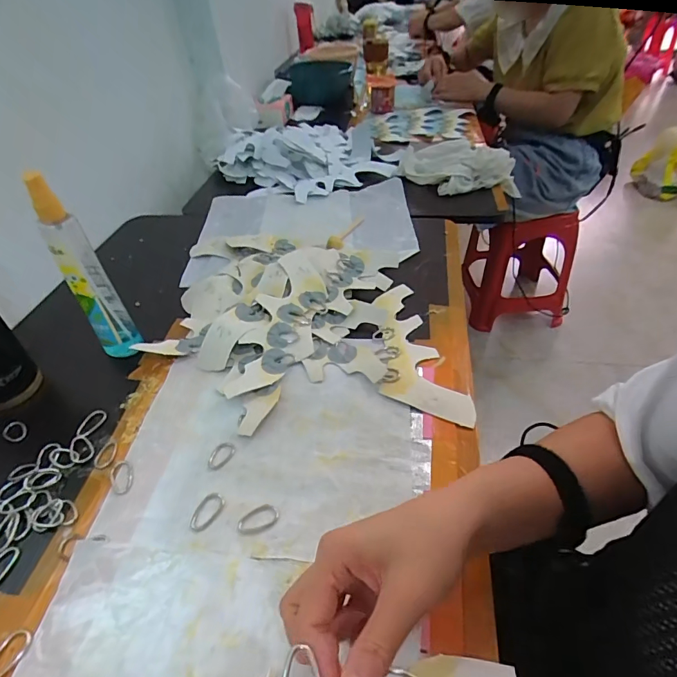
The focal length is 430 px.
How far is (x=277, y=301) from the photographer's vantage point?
523 millimetres

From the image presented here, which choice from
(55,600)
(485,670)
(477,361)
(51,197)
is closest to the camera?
(485,670)

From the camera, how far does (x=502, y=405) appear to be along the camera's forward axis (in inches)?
53.11

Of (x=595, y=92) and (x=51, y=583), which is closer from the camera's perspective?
(x=51, y=583)

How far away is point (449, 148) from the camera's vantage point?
0.927 metres

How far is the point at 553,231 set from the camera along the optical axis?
147.6 centimetres

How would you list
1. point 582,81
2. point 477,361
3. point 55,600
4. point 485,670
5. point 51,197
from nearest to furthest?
point 485,670 < point 55,600 < point 51,197 < point 582,81 < point 477,361

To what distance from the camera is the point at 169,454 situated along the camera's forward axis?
0.412 metres

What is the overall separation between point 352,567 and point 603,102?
1524 millimetres

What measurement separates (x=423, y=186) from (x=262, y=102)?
1.948 feet

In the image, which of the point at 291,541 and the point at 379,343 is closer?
the point at 291,541

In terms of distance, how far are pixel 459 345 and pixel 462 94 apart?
1.200m

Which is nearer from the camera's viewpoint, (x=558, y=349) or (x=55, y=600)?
(x=55, y=600)

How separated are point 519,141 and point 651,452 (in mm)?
1303

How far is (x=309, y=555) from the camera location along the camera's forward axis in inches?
13.17

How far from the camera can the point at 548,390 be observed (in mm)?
1419

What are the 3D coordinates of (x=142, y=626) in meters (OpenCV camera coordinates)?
(-0.139, 0.204, 0.303)

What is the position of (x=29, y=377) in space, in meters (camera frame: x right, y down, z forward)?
(-0.346, 0.044, 0.479)

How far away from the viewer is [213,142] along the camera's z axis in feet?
3.404

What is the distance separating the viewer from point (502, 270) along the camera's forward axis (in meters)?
1.721

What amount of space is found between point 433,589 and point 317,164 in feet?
2.726

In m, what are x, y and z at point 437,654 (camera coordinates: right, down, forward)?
(0.066, 0.209, 0.283)

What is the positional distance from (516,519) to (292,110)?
1.290 m
